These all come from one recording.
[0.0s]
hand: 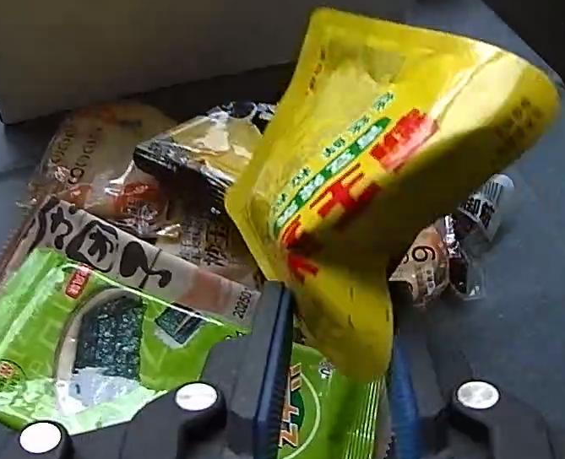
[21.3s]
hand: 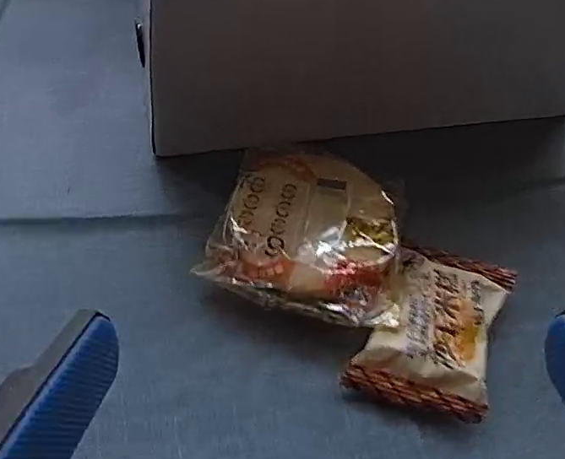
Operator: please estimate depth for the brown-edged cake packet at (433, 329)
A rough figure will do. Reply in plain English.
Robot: The brown-edged cake packet at (433, 329) has a depth from the camera of 201 mm.
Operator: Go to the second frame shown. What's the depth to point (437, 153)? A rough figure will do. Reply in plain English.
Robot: Point (437, 153) has a depth from the camera of 285 mm.
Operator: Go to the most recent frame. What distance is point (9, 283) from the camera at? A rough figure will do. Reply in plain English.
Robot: From the lens, point (9, 283) is about 203 mm away.
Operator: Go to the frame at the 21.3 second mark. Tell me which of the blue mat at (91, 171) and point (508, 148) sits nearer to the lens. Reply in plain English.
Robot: The nearer to the camera, of the blue mat at (91, 171) and point (508, 148), is the blue mat at (91, 171).
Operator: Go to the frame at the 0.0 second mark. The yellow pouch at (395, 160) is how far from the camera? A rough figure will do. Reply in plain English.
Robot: The photo places the yellow pouch at (395, 160) at a depth of 95 mm.
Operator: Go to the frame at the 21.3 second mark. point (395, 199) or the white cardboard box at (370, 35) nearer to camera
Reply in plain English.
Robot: Point (395, 199) and the white cardboard box at (370, 35) differ in depth, and the closer of them is the white cardboard box at (370, 35).
